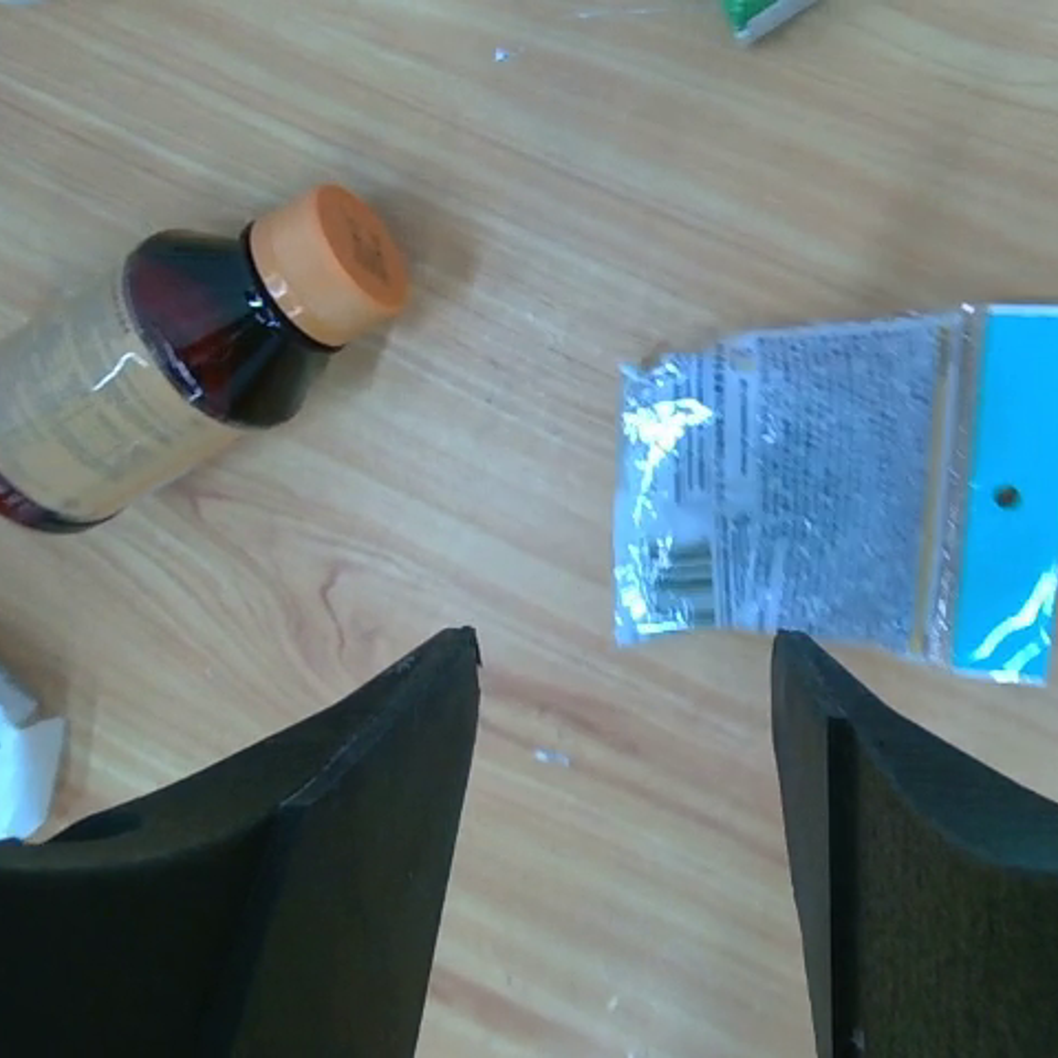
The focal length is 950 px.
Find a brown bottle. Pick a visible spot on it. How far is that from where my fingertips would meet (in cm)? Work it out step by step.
Where the fingertips would meet: at (621, 649), depth ≈ 14.9 cm
Brown bottle: at (170, 362), depth ≈ 18.1 cm
Forward = object depth - fingertip depth = 18.1 - 14.9 = 3.2 cm
Right of the fingertips ≈ -8.8 cm
Down from the fingertips ≈ -5.1 cm
Total distance = √(forward² + right² + down²) = √(3.2² + (-8.8)² + (-5.1)²) = 10.7 cm
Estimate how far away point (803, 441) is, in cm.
18.9
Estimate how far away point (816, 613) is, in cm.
20.2
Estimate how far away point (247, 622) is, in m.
0.25
